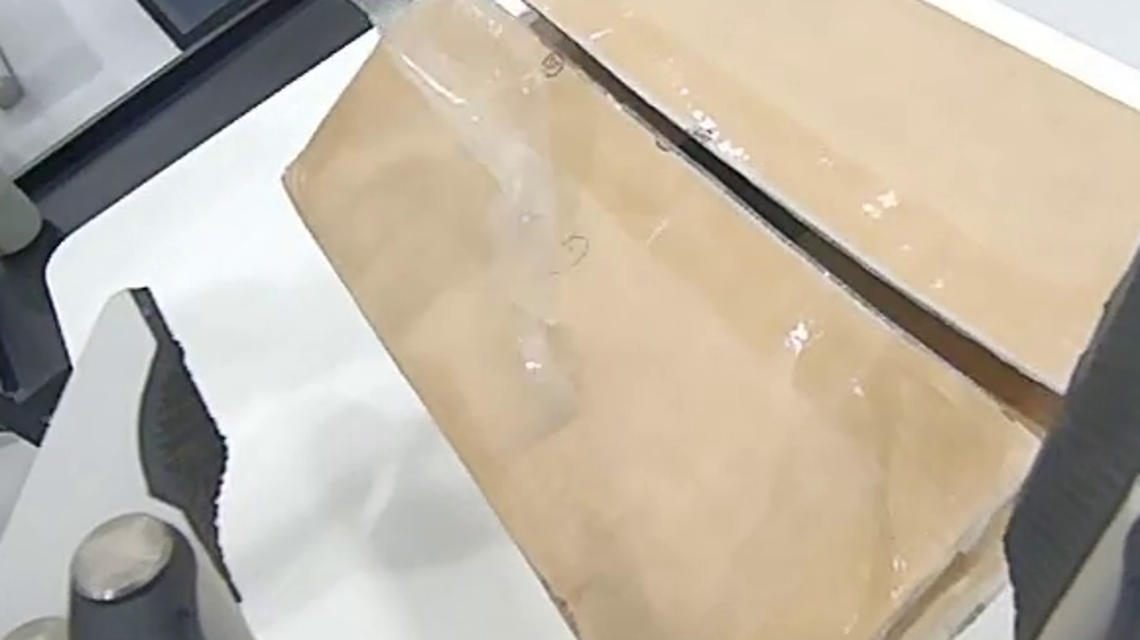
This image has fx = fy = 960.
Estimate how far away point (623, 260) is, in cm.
31.3
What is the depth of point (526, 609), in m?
0.427
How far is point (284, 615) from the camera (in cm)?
45.5
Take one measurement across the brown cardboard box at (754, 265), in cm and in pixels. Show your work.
Actual span ≈ 23.6 cm
Edge pixels: (530, 560), (946, 15)
Span in the image = √((946 - 530)² + (560 - 15)²) = 686 px
